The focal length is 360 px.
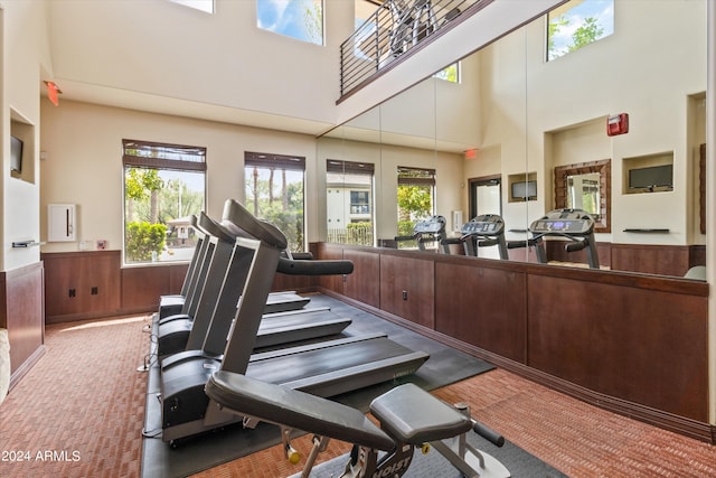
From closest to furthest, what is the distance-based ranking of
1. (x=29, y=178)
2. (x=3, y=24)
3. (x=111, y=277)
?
(x=3, y=24) → (x=29, y=178) → (x=111, y=277)

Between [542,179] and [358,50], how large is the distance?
4748mm

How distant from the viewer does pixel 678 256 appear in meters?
2.21

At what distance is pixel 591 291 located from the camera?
262 cm

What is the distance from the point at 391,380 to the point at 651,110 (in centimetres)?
268

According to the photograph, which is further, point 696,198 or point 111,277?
point 111,277

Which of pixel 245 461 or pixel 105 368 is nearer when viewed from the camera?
pixel 245 461

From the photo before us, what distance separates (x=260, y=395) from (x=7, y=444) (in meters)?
2.23

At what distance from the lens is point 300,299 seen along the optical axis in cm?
513

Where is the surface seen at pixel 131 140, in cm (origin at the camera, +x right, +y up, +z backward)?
(-341, 148, -535)

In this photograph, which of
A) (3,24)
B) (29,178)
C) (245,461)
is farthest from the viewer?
(29,178)

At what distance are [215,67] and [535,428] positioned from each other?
5706mm

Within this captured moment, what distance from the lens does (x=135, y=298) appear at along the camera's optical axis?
17.6 ft

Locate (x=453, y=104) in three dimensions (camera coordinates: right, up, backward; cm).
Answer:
(107, 150, -397)

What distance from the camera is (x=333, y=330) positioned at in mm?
3975

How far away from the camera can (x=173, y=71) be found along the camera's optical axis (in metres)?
4.91

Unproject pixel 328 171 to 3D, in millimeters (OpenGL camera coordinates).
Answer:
(-554, 1255, -6652)

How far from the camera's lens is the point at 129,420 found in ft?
7.93

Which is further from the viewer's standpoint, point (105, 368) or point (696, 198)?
point (105, 368)

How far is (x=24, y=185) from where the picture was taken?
10.9ft

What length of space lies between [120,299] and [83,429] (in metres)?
3.44

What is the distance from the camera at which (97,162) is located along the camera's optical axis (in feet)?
16.8

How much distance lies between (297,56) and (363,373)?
5.26 m
